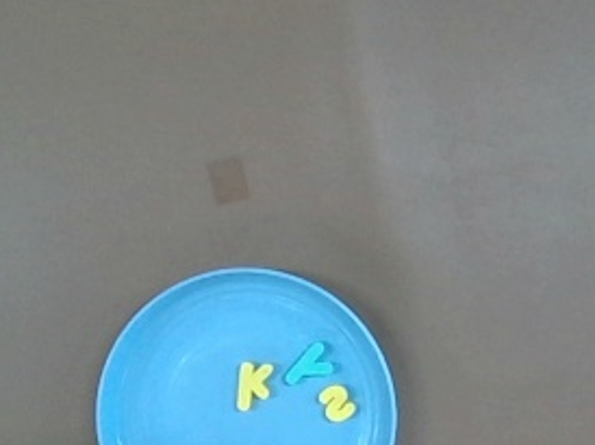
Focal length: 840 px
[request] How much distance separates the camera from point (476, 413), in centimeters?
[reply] approximately 56.0 cm
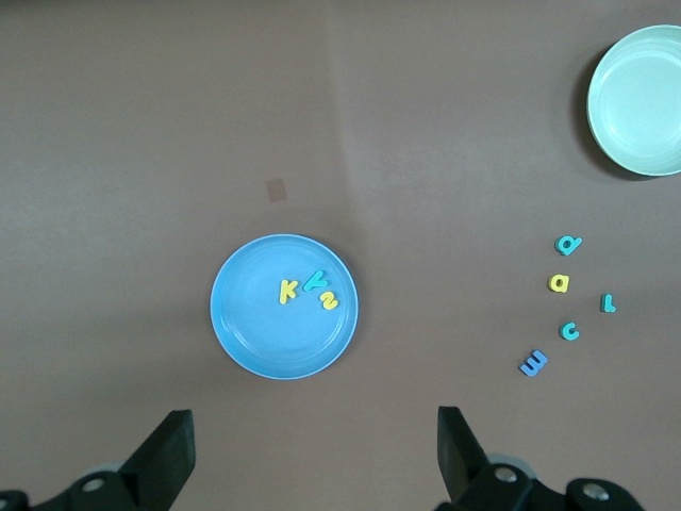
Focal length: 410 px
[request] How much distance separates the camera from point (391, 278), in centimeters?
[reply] approximately 57.9 cm
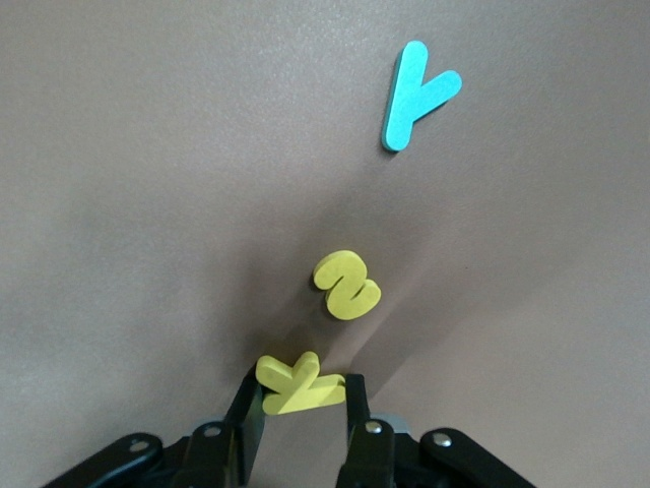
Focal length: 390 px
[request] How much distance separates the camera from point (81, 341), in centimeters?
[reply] approximately 14.2 cm
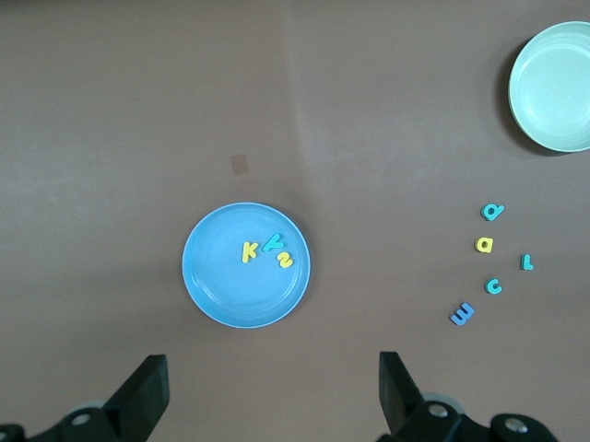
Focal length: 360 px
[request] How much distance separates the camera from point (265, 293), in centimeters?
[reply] approximately 57.5 cm
